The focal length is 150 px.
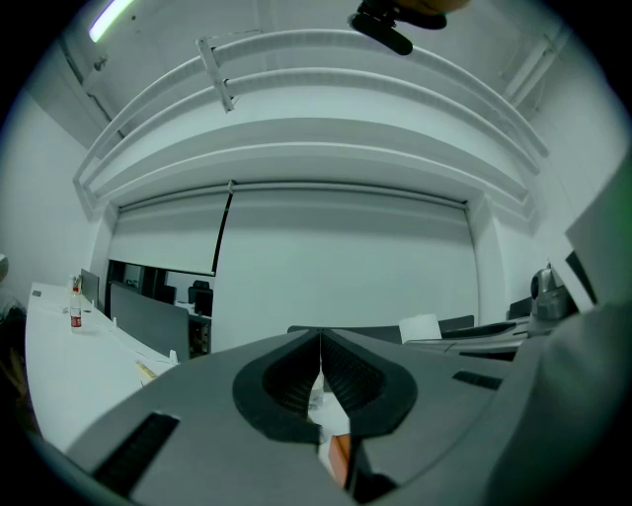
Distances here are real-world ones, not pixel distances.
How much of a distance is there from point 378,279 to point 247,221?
85.1 cm

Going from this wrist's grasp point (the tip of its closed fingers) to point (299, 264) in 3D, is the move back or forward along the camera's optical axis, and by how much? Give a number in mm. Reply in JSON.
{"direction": "forward", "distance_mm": 698}

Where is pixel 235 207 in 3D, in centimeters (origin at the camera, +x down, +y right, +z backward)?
(-32.0, -55.3, -89.9)

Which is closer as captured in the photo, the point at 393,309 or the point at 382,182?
the point at 393,309

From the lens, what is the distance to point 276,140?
800 mm

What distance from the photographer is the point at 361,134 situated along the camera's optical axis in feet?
2.476

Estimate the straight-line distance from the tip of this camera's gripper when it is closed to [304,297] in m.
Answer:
0.684

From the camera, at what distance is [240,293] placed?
0.773 metres

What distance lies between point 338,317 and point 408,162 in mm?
977

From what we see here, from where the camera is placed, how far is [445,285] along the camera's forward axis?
77.1cm

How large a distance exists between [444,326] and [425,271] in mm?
404

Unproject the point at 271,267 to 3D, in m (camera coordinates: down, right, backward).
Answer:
(0.069, -0.262, -0.805)

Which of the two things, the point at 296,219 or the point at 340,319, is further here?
the point at 296,219

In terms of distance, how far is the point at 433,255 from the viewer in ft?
2.673

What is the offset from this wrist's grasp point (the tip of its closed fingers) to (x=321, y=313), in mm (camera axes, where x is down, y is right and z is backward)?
(254, 8, -638)

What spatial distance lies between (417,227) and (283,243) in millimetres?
843

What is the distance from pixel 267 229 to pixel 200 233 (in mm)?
500

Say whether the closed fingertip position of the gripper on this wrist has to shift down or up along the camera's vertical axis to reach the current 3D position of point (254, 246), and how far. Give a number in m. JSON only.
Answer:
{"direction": "up", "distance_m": 0.102}

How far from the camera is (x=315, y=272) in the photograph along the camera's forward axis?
798mm

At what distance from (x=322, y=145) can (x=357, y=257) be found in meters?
0.671

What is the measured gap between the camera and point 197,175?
0.812m

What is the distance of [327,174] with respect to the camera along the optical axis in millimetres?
860

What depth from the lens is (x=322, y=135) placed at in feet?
2.564

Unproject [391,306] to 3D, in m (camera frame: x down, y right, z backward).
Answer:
(0.286, 0.401, -0.750)
